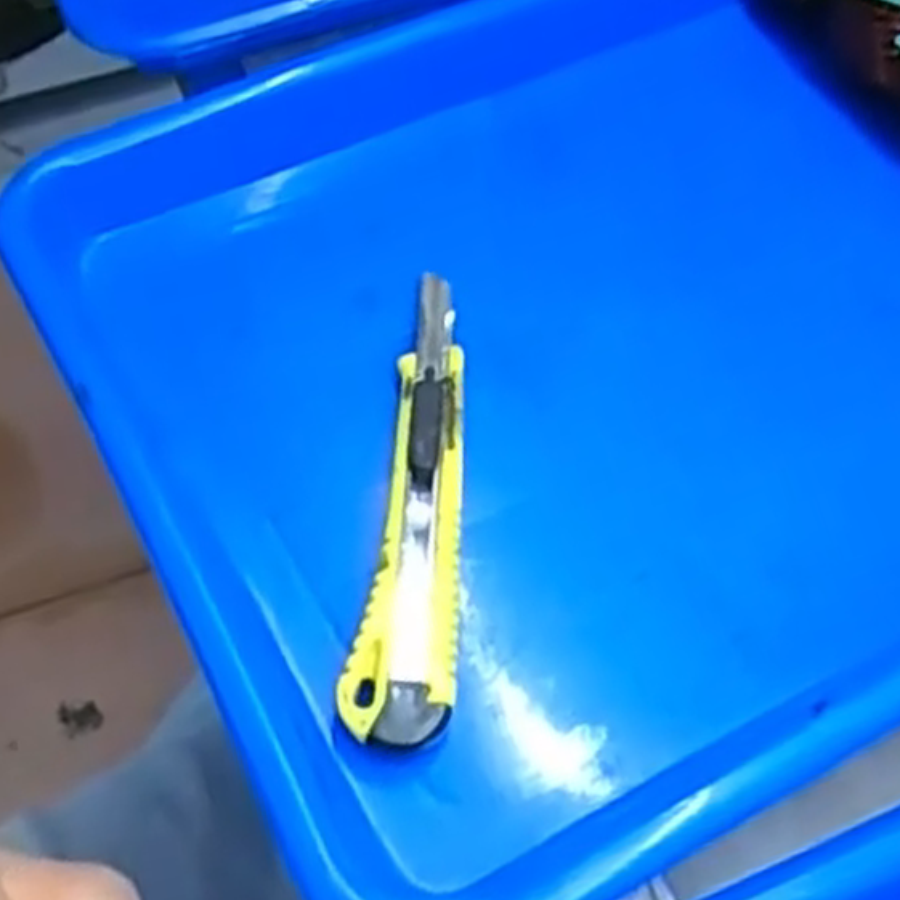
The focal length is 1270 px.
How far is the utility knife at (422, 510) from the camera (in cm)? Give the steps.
Edges: (446, 281), (359, 743)
Real span across the line of sight ≈ 11.9 cm
Span in the image = √((446 − 359)² + (743 − 281)²) = 470 px
Depth = focal length × real span ÷ span in the image = 1270 × 11.9 ÷ 470 = 32.2 cm
